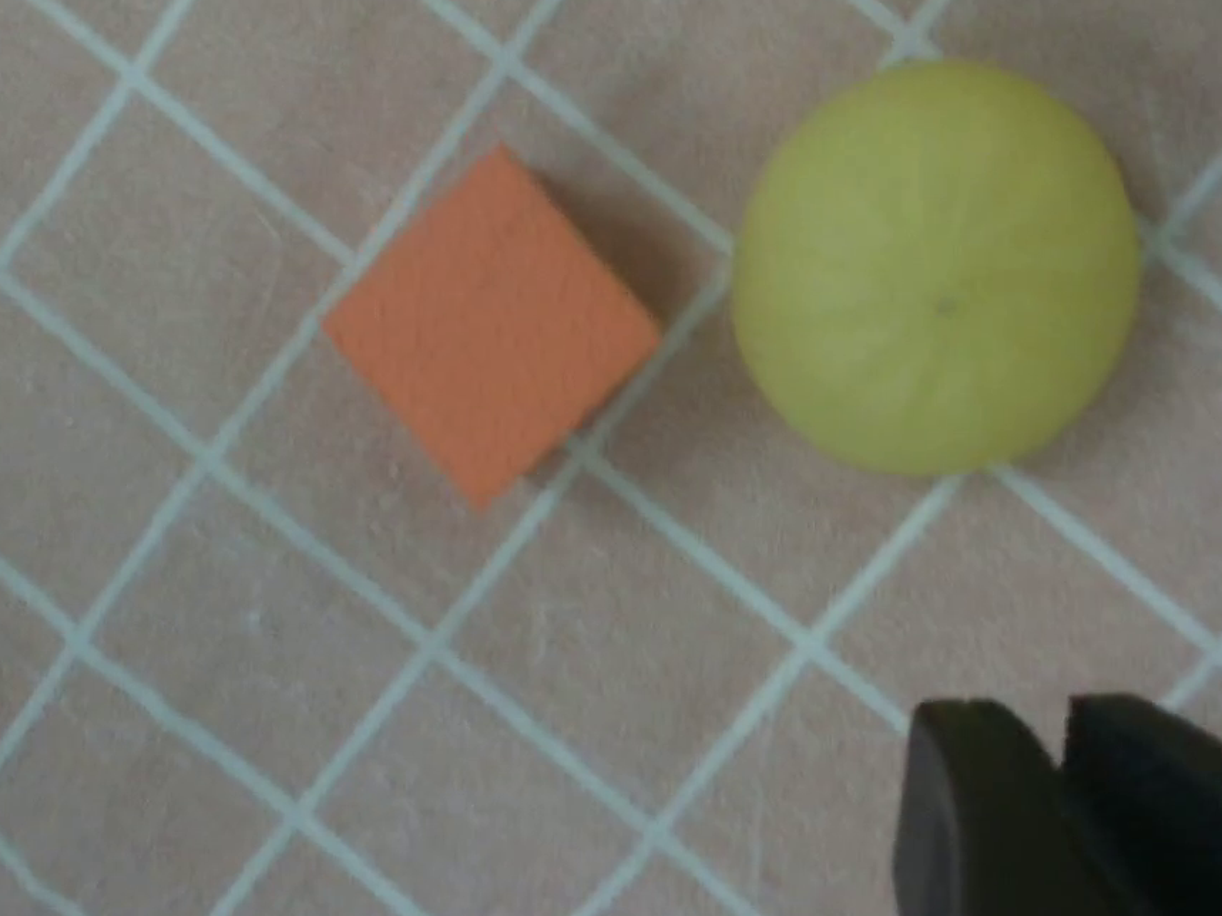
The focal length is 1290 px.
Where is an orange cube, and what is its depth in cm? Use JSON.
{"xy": [492, 325], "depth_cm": 19.1}
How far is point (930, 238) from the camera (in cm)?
17.5
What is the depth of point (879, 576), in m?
0.215
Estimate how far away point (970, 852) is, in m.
0.086
